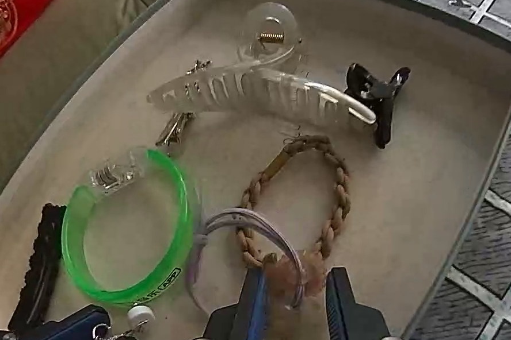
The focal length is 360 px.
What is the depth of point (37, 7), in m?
0.507
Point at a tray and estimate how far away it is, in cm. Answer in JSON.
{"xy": [416, 192], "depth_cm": 14.0}
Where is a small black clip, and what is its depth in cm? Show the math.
Location: (378, 93)
Endpoints: (346, 93), (393, 107)
Span in pixels = √((393 − 346)² + (107 − 93)²) = 49 px
Actual span ≈ 2.0 cm
Distance from the camera = focal length × actual span ÷ span in pixels = 360 × 2.0 ÷ 49 = 14.7 cm
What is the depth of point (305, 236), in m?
0.142
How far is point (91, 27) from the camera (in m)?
0.398
